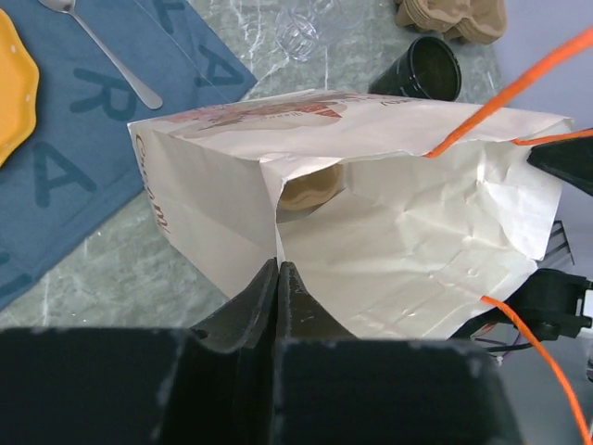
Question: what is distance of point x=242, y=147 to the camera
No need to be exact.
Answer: Somewhere near 0.16 m.

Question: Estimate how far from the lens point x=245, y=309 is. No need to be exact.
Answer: Point x=245, y=309 sits about 0.09 m away.

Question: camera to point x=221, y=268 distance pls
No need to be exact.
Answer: 0.21 m, roughly.

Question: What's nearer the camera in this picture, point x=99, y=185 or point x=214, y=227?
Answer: That would be point x=214, y=227.

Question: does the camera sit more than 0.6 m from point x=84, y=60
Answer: No

